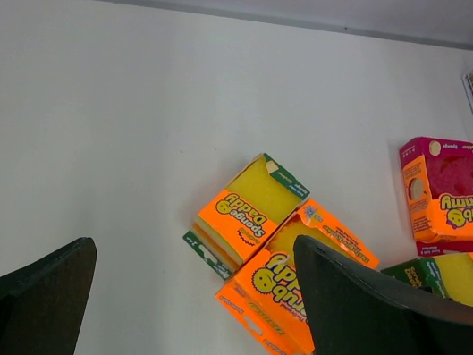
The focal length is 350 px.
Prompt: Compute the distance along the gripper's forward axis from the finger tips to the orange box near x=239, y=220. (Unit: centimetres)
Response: 13.9 cm

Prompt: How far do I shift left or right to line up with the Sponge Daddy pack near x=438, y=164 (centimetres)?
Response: 31.1 cm right

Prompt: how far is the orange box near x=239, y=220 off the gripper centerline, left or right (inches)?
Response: 1.9 in right

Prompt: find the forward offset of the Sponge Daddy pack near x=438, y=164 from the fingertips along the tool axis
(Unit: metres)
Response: 0.240 m

